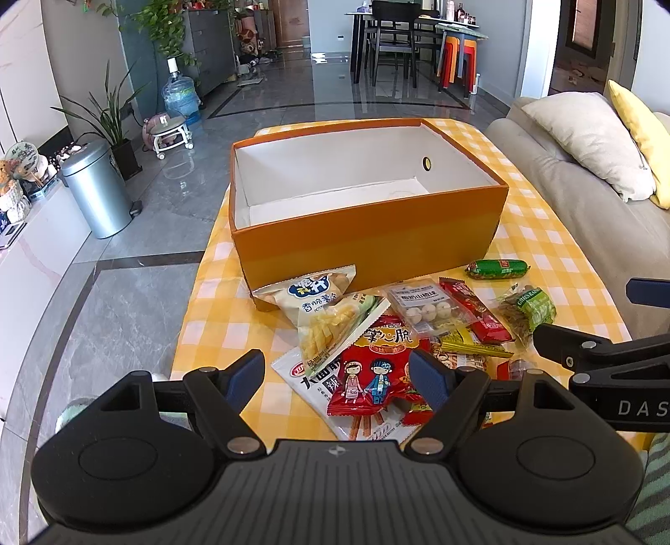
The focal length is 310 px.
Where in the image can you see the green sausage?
(496, 268)

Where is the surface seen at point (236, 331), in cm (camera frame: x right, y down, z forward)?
(-10.7, 5.5, 32.1)

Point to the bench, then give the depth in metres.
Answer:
(540, 235), 0.416 metres

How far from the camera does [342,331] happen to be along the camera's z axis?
0.27 meters

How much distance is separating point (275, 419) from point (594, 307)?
16.60 inches

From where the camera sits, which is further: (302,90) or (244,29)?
(244,29)

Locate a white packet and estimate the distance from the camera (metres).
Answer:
[308, 377], 0.270 metres

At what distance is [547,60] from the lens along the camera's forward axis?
1479 mm

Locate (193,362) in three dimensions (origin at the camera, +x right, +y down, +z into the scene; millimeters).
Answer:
(-151, 86, 298)

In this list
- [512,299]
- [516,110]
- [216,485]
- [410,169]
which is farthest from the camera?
[516,110]

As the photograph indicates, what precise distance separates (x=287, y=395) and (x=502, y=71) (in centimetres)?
285.4

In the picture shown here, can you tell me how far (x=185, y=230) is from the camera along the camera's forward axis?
1.10 m

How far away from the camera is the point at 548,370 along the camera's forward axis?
270 millimetres

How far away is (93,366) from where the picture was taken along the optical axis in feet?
2.33

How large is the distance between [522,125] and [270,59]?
180.46 inches

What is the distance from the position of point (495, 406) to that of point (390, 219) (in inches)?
8.84

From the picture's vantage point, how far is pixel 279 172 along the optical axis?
0.44 m

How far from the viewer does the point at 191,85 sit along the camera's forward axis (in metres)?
1.84

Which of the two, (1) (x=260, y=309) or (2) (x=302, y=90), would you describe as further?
(2) (x=302, y=90)

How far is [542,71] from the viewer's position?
5.134ft

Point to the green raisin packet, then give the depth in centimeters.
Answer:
(530, 308), 28.4 centimeters

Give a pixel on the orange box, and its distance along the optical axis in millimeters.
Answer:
(369, 239), 300 millimeters

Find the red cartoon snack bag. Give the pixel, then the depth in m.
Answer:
(373, 369), 0.252 m
